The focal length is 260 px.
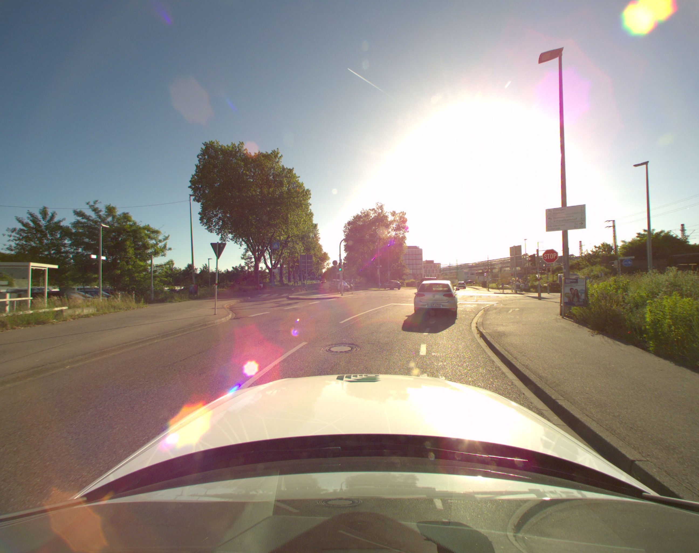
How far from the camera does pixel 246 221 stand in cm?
3765

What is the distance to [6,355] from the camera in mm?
5323

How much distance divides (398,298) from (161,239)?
62.2 feet

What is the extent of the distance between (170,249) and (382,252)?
154ft

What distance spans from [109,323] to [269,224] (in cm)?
3032

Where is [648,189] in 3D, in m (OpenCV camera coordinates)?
(18.86, -5.37, 16.76)

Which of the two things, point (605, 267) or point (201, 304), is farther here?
point (605, 267)

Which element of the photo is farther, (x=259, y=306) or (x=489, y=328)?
(x=259, y=306)

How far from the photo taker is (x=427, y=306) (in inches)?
409

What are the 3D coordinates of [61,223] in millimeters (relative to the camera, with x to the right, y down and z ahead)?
(-17828, -3074, 15928)

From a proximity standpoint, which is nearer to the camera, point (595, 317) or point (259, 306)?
point (595, 317)

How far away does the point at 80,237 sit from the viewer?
16.8 metres

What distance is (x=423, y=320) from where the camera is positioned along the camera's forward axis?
370 inches

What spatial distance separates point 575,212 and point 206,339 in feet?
38.1

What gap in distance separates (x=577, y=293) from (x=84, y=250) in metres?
26.5

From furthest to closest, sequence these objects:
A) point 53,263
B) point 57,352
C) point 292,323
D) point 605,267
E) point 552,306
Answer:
point 605,267, point 53,263, point 552,306, point 292,323, point 57,352

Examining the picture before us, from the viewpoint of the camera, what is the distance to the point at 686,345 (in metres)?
3.96

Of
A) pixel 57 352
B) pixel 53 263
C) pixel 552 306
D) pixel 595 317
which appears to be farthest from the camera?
pixel 53 263

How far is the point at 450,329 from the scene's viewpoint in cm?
768

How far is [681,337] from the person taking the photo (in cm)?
435

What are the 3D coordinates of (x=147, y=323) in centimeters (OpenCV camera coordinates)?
(-713, 166, 903)

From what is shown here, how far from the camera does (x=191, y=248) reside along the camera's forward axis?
71.9 ft

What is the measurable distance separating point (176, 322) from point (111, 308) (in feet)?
20.9
